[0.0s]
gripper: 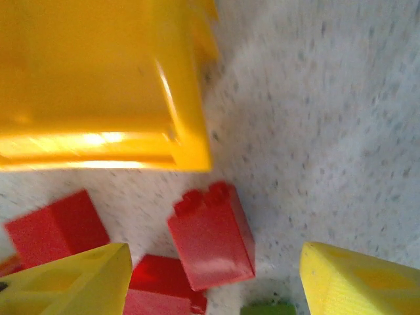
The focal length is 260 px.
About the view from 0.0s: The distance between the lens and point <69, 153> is 11.6cm.
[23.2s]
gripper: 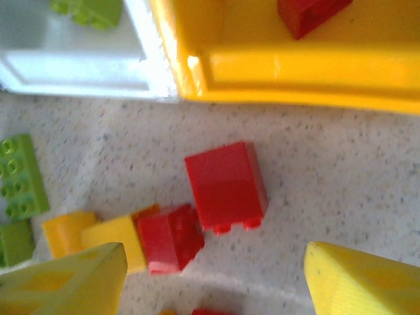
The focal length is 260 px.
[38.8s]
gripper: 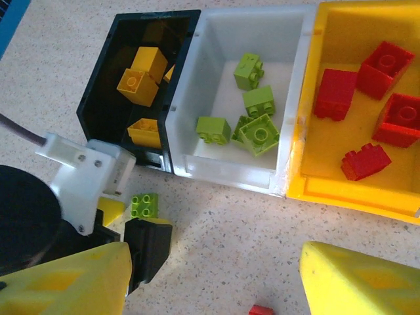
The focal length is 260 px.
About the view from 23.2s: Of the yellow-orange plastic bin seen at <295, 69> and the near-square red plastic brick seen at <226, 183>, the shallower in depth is the yellow-orange plastic bin.
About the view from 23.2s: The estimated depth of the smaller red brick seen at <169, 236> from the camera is 13.5cm.
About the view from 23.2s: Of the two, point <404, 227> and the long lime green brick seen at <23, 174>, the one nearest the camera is point <404, 227>.
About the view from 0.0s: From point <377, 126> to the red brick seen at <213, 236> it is 9.8cm.
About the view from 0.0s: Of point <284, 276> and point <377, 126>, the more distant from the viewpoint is point <284, 276>.
